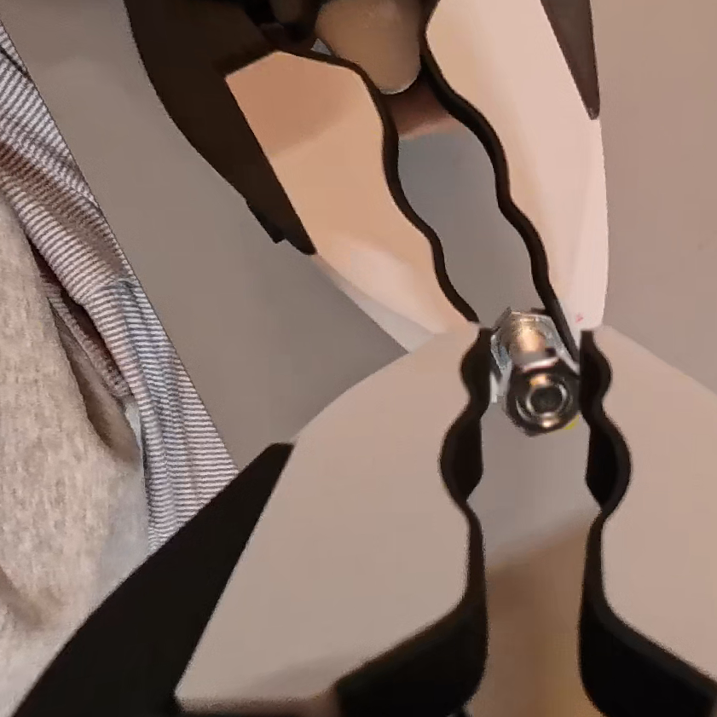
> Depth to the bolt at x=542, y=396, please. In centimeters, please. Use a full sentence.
Relative to the camera, the bolt at x=542, y=396 sits at a depth of 13.3 cm.
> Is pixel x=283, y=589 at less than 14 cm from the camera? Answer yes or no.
Yes
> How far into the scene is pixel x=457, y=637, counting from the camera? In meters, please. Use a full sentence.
The distance between the lens and pixel x=457, y=637 is 0.070 m.
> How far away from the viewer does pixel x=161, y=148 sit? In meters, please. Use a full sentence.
The distance between the lens and pixel x=161, y=148 is 0.290 m.
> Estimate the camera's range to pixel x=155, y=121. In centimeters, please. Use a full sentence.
Along the camera's viewing axis, pixel x=155, y=121 is 28.8 cm out.
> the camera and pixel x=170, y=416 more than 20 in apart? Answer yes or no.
No
